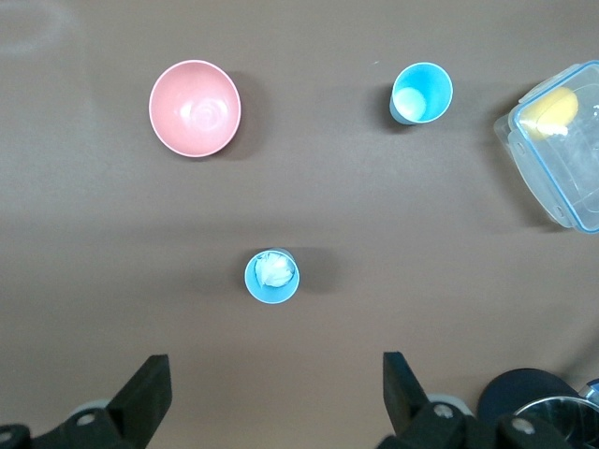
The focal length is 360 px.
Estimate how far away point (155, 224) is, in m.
0.591
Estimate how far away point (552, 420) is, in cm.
52.9
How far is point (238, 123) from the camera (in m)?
0.532
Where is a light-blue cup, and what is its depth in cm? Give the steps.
Position in the image: (423, 88)
Endpoints: (421, 63), (421, 123)
Apparent size = 123 - 63 = 60 px
Actual size ≈ 8.5 cm
Depth = focal length * actual size / apparent size = 360 * 8.5 / 60 = 51.0 cm
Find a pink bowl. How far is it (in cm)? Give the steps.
Position in the image: (194, 97)
Endpoints: (194, 60), (194, 156)
Apparent size = 156 - 60 = 96 px
Actual size ≈ 13.6 cm
Depth = focal length * actual size / apparent size = 360 * 13.6 / 96 = 51.0 cm
